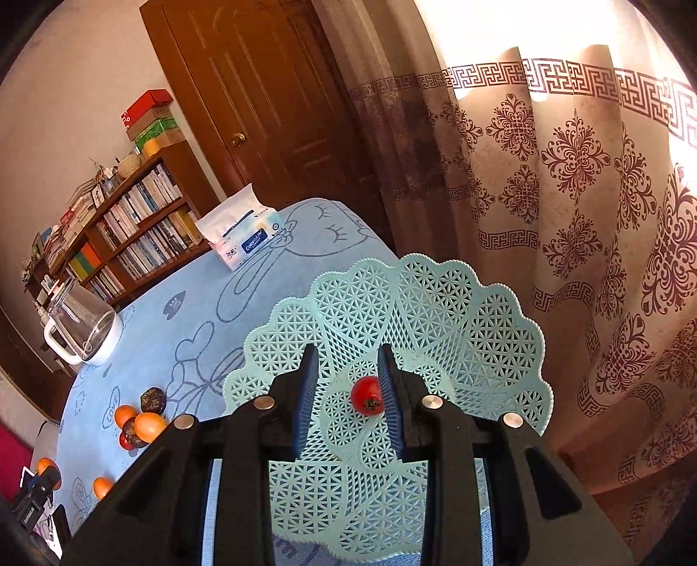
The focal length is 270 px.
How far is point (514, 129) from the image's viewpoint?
404 millimetres

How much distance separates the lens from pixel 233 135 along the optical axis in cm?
109.7

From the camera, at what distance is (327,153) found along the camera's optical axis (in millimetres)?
1204

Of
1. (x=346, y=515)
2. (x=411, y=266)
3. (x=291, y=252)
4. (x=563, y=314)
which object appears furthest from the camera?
(x=563, y=314)

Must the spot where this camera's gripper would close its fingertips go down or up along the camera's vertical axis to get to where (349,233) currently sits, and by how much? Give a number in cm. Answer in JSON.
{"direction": "up", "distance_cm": 11.4}

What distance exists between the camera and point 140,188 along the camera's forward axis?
1015 millimetres

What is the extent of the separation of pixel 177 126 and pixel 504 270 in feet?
5.11

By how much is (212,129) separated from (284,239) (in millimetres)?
1095

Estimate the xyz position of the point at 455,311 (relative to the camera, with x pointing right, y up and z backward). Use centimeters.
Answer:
(8.7, -2.1, -19.9)

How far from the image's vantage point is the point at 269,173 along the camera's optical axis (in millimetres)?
1244

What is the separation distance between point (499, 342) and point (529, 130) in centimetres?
49.4

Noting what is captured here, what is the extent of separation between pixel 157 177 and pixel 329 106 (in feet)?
2.99

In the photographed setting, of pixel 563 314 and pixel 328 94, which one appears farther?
pixel 328 94

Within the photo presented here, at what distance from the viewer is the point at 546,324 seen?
448 millimetres

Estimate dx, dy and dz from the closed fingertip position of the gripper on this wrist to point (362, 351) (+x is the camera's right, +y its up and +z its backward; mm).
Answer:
(13, -22, -103)

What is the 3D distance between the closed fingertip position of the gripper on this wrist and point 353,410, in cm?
8.6

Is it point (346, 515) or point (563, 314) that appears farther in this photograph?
point (563, 314)

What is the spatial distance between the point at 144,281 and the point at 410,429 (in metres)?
1.77

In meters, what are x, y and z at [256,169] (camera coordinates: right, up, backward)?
(-0.457, 0.592, -1.226)

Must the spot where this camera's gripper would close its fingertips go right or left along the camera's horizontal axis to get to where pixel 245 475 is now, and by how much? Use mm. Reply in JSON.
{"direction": "left", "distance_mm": 25}

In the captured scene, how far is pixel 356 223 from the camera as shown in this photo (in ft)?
1.39

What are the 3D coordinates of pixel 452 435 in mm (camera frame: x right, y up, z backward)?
(29, -41, -60)

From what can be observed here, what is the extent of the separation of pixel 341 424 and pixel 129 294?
1.83 metres

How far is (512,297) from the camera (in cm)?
15.4

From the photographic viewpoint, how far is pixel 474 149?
1.544 feet

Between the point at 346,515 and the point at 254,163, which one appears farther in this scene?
the point at 254,163

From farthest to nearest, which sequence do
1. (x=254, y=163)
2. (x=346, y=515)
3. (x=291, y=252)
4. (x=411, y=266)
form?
(x=254, y=163)
(x=291, y=252)
(x=411, y=266)
(x=346, y=515)
